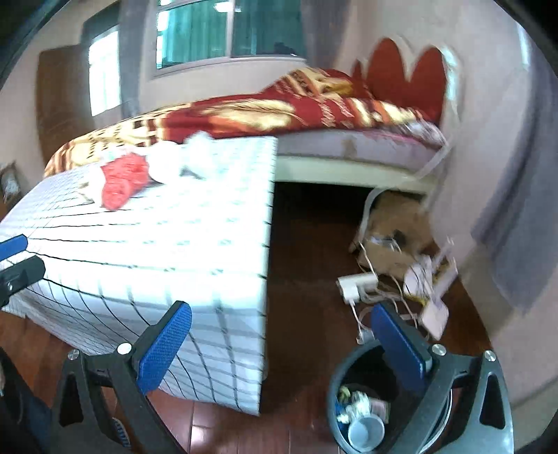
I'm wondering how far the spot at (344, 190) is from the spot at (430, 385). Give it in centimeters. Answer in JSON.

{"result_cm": 132.1}

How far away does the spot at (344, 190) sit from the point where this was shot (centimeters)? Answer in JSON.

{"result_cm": 126.9}

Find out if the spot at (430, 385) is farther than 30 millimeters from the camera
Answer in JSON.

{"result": true}

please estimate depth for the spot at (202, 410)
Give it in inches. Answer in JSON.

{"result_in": 15.0}

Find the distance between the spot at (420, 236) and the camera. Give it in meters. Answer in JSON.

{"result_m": 0.701}

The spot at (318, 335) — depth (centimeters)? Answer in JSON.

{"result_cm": 57.4}

